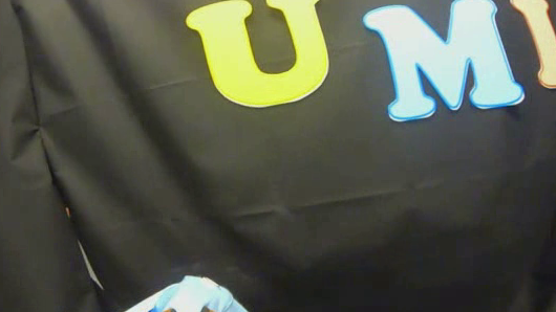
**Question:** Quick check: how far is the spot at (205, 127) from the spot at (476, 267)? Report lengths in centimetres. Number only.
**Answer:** 87.7

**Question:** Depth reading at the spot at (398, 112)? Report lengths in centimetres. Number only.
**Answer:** 76.7

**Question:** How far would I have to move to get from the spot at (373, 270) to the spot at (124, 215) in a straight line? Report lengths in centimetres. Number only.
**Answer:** 69.0

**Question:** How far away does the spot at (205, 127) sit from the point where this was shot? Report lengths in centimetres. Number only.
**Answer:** 81.9

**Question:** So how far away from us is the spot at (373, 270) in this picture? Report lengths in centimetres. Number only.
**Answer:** 85.2

